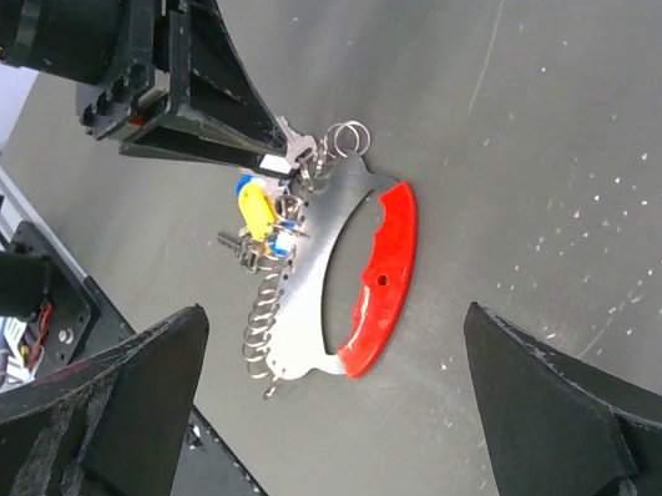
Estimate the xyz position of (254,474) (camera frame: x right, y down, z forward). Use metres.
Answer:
(-0.049, 0.146, 0.315)

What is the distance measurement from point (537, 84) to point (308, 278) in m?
0.176

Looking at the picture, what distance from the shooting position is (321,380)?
0.300m

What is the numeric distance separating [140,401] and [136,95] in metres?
0.167

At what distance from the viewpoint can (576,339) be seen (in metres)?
0.224

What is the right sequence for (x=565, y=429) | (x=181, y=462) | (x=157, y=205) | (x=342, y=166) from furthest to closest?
(x=157, y=205) > (x=181, y=462) > (x=342, y=166) > (x=565, y=429)

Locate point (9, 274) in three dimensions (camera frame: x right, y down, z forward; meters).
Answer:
(-0.296, 0.025, 0.455)

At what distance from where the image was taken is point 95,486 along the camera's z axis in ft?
0.275

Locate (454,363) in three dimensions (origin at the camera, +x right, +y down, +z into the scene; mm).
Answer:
(65, 61, 255)

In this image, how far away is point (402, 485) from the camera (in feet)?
0.849

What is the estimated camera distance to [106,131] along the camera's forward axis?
0.820ft

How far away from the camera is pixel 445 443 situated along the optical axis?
25.0 cm

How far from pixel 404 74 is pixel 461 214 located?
0.104 meters

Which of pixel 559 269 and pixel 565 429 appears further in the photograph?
pixel 559 269

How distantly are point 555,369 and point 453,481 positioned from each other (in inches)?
7.00

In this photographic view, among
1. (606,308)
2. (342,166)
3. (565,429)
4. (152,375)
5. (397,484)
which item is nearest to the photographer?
(565,429)

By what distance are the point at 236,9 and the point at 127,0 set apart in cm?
22.0

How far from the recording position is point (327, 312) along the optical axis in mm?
308

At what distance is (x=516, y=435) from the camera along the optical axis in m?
0.104

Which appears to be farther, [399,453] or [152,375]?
[399,453]

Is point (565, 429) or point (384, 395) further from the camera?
point (384, 395)

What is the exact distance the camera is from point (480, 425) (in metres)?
0.241

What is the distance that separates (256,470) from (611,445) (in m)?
0.287
